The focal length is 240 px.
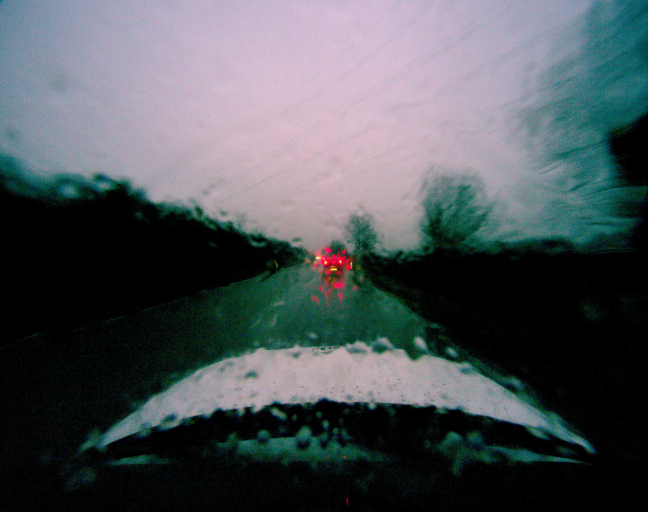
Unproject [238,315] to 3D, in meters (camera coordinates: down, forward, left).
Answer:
(1.63, 6.57, 2.44)

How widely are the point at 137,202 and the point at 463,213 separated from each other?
62.8ft

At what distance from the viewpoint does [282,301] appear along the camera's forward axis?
8283mm

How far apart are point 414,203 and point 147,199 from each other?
1723cm

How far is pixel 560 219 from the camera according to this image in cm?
854

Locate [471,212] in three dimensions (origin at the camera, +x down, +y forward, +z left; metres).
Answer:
(-2.30, 13.52, -7.94)

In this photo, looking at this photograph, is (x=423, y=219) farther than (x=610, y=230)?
Yes

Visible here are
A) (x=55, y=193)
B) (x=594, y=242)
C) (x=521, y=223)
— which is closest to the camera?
(x=594, y=242)

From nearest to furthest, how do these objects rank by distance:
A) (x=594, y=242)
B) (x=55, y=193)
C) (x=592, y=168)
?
(x=594, y=242) < (x=592, y=168) < (x=55, y=193)

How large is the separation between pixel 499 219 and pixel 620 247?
10.3 m

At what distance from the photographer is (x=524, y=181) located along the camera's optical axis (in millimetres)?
8598

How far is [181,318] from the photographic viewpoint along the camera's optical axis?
643 cm

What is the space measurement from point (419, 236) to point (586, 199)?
1025 cm

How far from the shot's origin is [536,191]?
794 cm

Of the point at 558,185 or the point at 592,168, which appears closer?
the point at 592,168

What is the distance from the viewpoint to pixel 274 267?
2901 cm

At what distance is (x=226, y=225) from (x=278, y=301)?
20168 millimetres

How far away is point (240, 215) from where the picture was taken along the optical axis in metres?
29.3

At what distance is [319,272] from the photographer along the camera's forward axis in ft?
62.1

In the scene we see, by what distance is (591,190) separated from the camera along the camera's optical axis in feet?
22.8

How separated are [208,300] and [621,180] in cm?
1262

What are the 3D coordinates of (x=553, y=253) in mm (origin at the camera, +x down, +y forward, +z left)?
(-35, 8940, -8301)

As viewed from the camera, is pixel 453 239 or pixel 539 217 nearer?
pixel 539 217
